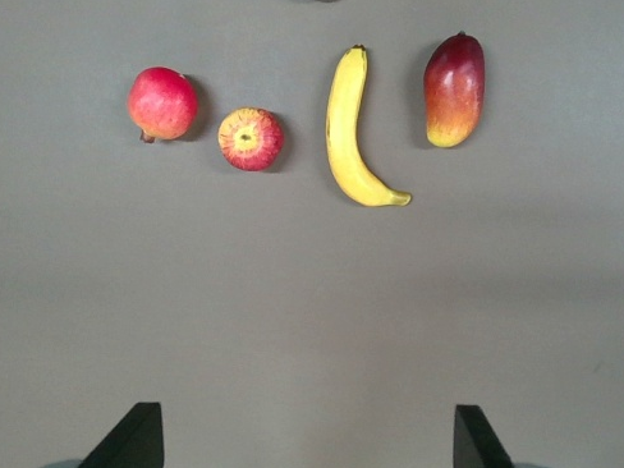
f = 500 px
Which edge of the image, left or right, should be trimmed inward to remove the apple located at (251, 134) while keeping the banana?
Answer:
left
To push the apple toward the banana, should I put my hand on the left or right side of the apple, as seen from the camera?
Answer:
left
